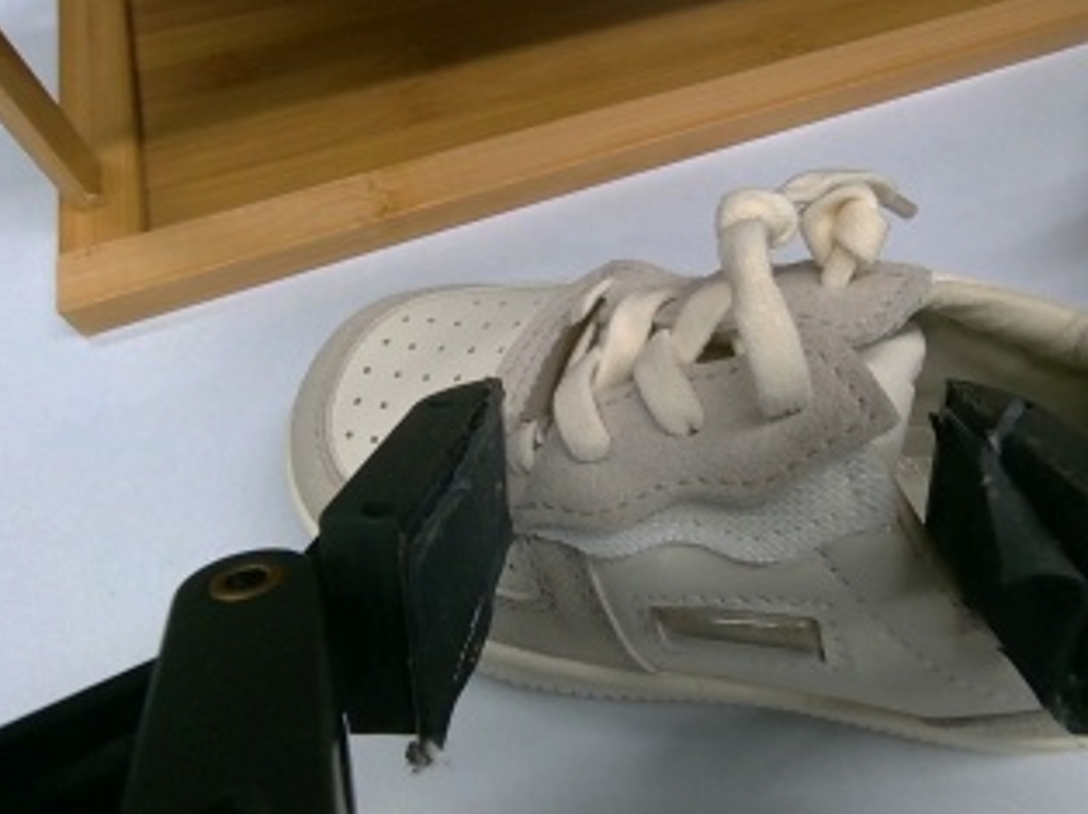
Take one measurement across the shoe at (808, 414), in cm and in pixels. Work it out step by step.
Real span ≈ 8.3 cm
Edge pixels: (769, 705), (841, 173)
Span in pixels = √((841 − 769)² + (705 − 173)²) = 537 px
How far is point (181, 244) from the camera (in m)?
0.190
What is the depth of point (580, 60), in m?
0.239
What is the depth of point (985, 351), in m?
0.124
